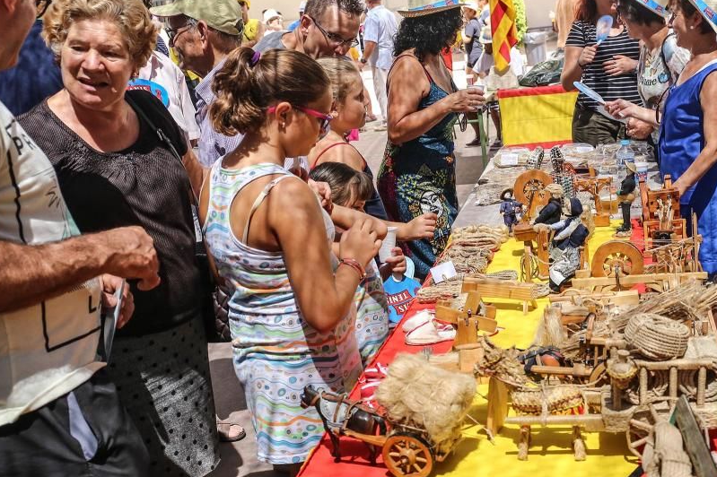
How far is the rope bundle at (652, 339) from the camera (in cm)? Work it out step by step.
Edges: (623, 335), (689, 335)
Real size ≈ 14.3 cm
Size in the image = 689 - 623 = 66 px
Focal length ≈ 790 px
Distance = focal length · real size / size in the image = 790 · 14.3 / 66 = 171.2 cm
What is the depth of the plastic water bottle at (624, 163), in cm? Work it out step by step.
Edges: (620, 141), (624, 178)
Real size ≈ 19.5 cm
Size in the image = √((624 - 620)² + (178 - 141)²) = 37 px
Distance = focal length · real size / size in the image = 790 · 19.5 / 37 = 416.4 cm
